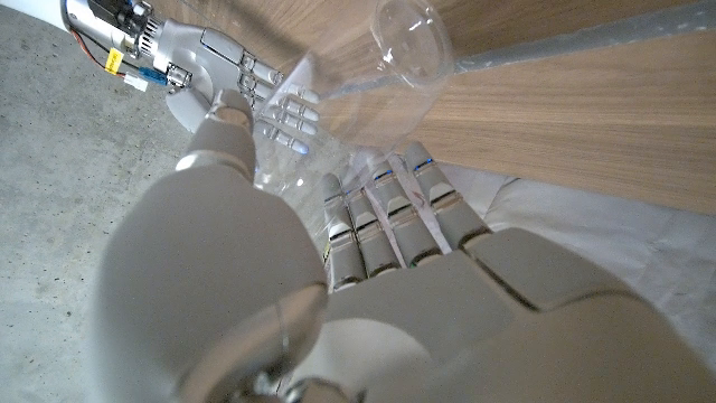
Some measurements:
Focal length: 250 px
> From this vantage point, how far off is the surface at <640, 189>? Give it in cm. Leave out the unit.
27.9
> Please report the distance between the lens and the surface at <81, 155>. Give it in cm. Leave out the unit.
59.1
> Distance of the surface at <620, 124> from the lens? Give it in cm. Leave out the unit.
21.1
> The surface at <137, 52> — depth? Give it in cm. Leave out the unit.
27.8
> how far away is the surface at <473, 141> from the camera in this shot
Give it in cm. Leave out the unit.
37.8
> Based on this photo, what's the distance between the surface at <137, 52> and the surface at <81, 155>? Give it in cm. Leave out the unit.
51.3
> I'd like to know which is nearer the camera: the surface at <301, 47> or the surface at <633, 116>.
surface at <633, 116>
